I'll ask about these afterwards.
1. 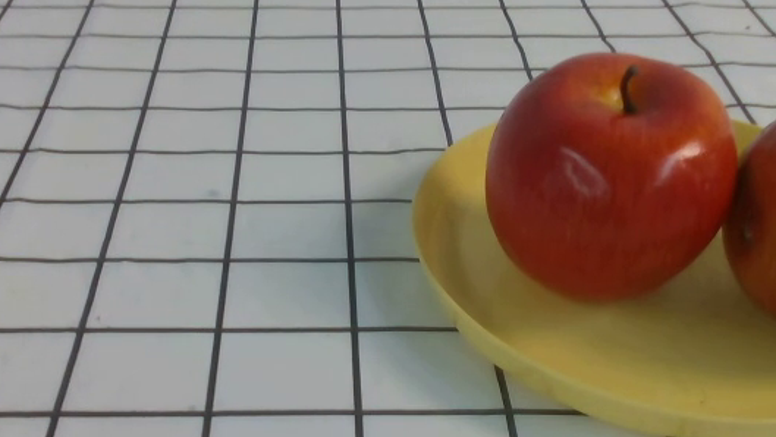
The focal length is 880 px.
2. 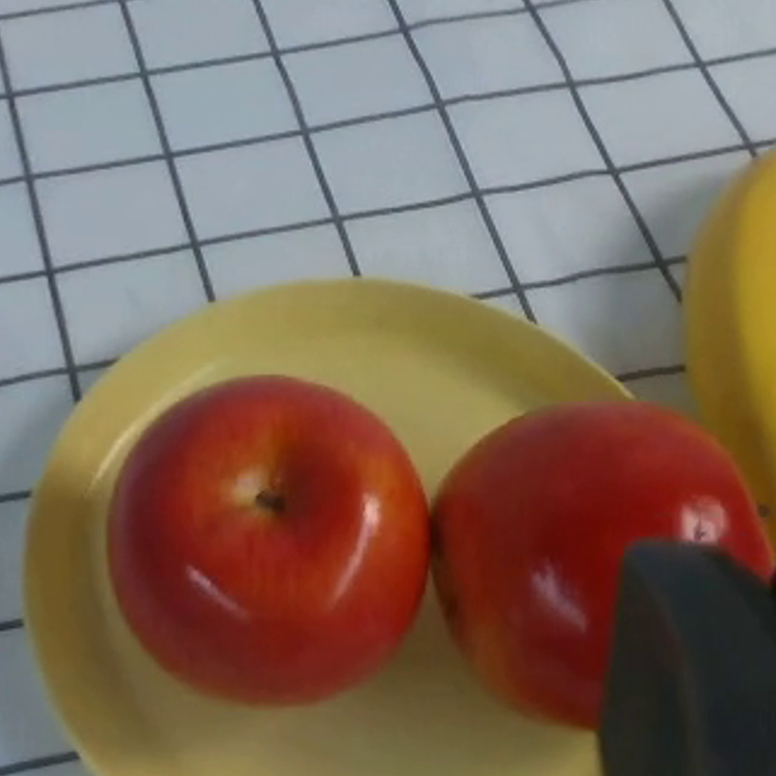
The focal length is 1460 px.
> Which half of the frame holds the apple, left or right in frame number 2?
Left
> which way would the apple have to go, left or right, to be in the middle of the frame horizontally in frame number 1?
Left
